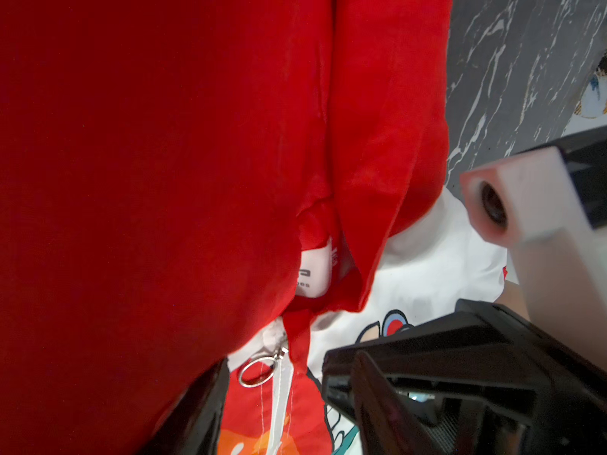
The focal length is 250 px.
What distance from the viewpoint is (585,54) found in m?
0.31

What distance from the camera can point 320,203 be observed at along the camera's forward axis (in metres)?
0.12

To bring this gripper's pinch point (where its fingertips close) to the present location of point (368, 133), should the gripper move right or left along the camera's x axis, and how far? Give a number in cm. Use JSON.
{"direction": "right", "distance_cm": 2.8}

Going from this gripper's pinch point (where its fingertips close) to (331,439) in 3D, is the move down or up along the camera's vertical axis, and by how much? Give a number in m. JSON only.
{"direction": "down", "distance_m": 0.090}

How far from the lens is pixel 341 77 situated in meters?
0.09

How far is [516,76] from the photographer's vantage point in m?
0.21

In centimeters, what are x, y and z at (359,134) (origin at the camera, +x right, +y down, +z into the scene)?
(2.1, -3.3, 9.7)

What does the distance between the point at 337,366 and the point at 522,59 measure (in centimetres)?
25.6

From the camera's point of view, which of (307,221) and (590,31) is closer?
(307,221)

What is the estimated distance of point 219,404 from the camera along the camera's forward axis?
0.08 metres

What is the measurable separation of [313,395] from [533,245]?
13.4 cm

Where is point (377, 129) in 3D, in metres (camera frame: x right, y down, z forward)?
(0.027, -0.034, 0.095)

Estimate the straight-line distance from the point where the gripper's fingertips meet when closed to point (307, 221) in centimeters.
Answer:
5.5

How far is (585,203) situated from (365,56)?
7.8cm

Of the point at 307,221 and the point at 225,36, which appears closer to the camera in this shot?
the point at 225,36

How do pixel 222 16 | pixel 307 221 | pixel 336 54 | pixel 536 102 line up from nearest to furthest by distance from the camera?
pixel 222 16 < pixel 336 54 < pixel 307 221 < pixel 536 102

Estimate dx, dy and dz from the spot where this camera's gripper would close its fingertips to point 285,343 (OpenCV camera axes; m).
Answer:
(-0.006, 0.006, 0.032)

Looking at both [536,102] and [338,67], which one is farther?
[536,102]

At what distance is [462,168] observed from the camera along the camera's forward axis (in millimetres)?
214

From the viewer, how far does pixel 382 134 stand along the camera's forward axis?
0.314 feet

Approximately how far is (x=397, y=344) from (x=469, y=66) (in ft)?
0.53

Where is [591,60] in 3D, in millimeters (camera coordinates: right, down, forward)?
(372, -203, 341)

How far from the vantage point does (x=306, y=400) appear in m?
0.16

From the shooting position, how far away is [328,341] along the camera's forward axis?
156 millimetres

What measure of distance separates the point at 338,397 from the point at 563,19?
33.6cm

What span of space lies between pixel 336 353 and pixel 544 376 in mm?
75

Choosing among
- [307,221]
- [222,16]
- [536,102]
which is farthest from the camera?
[536,102]
